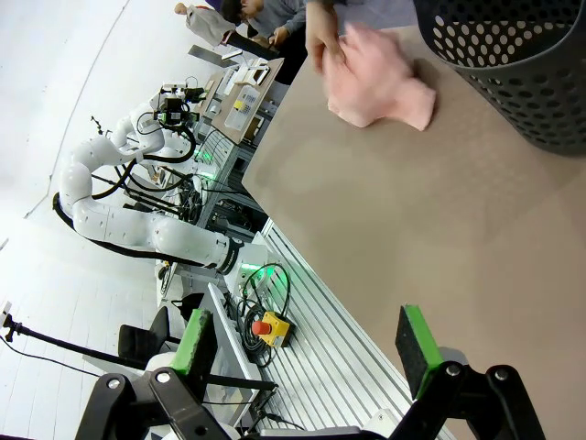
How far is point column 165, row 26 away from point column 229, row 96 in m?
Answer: 1.55
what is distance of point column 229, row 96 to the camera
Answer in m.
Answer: 2.28
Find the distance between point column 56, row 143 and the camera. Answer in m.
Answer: 2.98
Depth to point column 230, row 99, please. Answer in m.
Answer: 2.23
